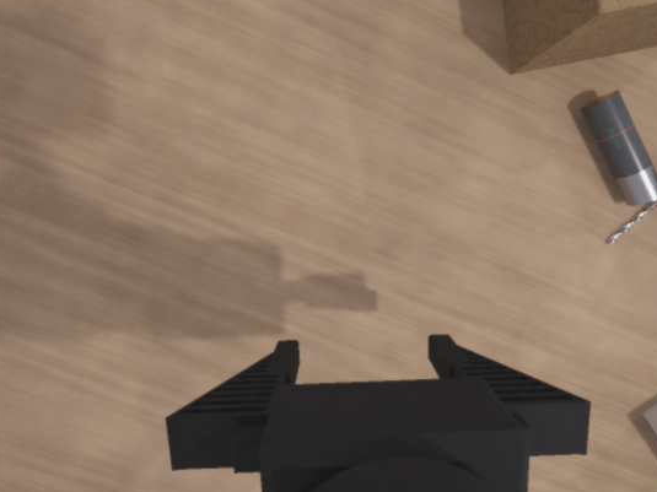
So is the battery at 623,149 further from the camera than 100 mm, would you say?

Yes.

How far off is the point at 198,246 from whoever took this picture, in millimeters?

206 mm.

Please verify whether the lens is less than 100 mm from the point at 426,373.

No.

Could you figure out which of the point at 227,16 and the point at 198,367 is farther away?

The point at 198,367.

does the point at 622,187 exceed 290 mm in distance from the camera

No.

